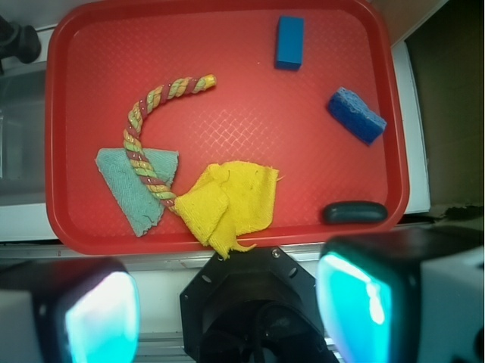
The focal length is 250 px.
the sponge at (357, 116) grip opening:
3cm
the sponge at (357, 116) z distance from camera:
25cm
